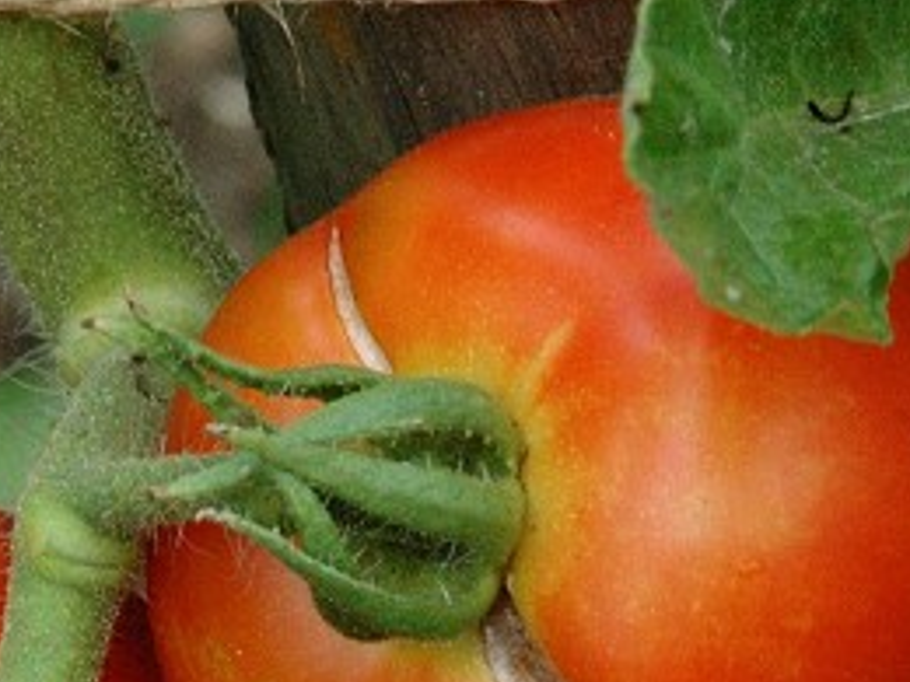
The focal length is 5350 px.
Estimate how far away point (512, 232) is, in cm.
37.2
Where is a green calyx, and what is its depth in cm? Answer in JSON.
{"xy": [355, 487], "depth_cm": 35.9}
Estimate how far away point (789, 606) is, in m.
0.36
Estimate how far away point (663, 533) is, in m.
0.36
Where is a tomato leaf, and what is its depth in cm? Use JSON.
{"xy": [831, 47], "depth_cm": 35.3}
